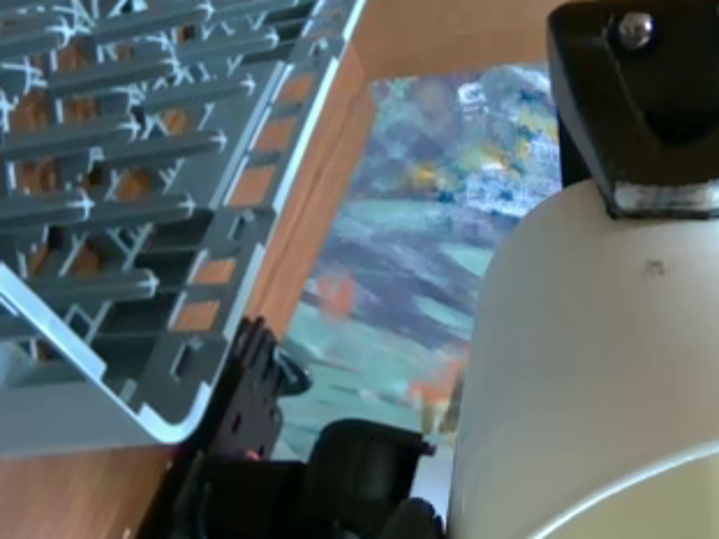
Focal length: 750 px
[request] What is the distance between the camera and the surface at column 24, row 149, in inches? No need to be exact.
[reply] Roughly 16 inches from the viewpoint.
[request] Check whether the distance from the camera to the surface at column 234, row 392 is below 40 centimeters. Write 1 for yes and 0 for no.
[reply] 0
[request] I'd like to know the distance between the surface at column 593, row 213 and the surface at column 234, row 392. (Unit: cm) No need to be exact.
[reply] Roughly 45 centimeters.
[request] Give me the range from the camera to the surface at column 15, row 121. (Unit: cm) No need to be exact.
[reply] It's roughly 42 centimeters from the lens.
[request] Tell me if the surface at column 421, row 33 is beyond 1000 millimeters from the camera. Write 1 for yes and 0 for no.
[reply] 0
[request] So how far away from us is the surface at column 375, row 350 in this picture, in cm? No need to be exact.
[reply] Maybe 121 centimeters.
